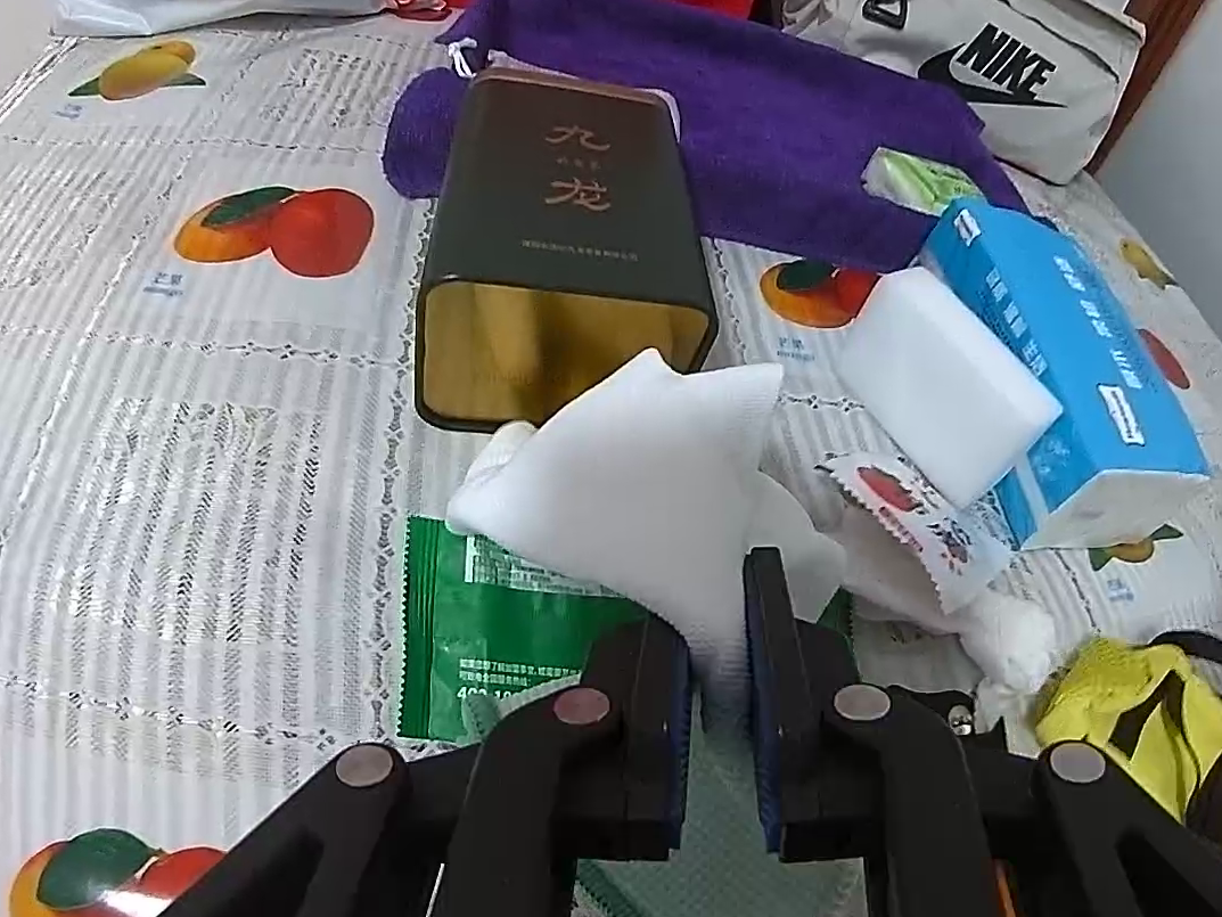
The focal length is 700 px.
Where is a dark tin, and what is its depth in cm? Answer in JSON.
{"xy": [562, 238], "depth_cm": 18.0}
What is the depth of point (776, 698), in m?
0.079
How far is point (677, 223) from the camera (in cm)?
20.1
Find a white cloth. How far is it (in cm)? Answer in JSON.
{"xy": [636, 500], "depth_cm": 12.2}
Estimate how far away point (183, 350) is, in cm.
18.1
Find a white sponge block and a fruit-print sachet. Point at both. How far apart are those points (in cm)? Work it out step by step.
White sponge block: at (949, 381), depth ≈ 23.4 cm
Fruit-print sachet: at (909, 512), depth ≈ 21.9 cm
Gap in the image plane ≈ 4.6 cm
Depth gap = 23.4 - 21.9 = 1.5 cm
Straight-line distance = √(gap in the image plane² + depth gap²) = √(4.6² + 1.5²) = 4.8 cm
